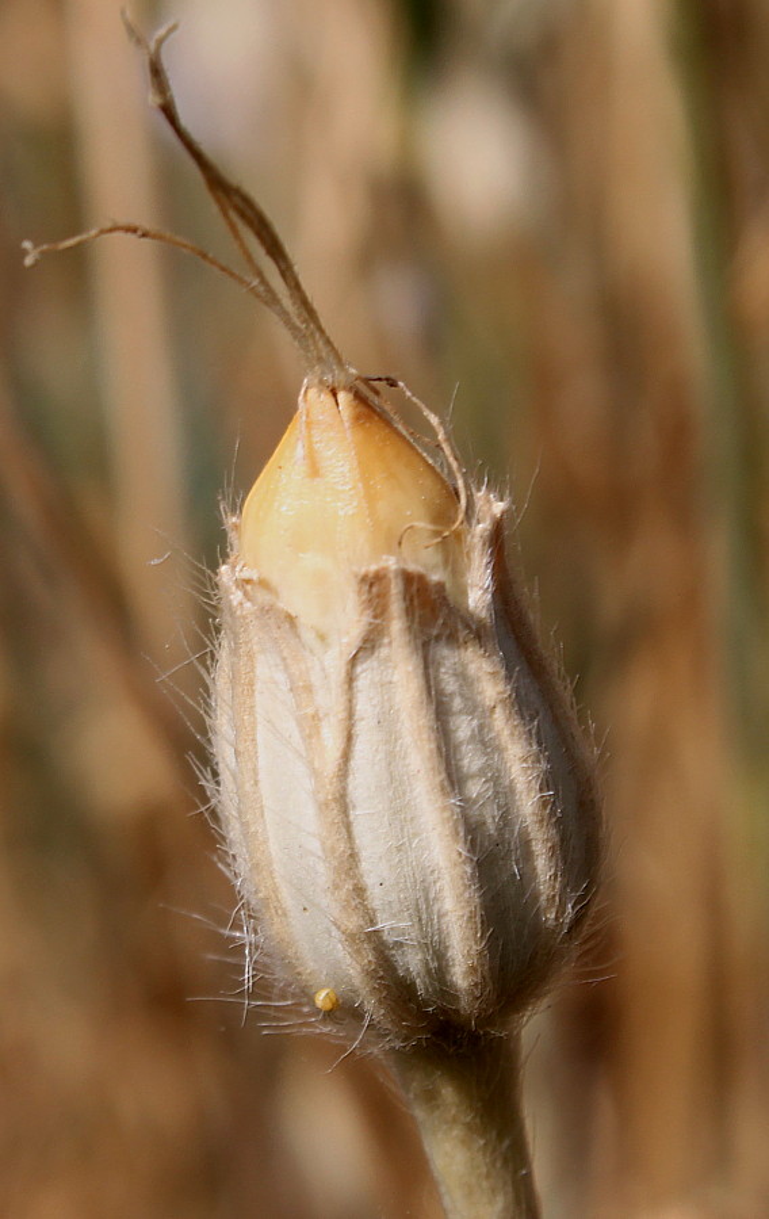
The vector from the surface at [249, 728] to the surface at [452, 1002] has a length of 1 cm.
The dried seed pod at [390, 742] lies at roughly 5 cm from the camera.
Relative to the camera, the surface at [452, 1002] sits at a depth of 5 cm.
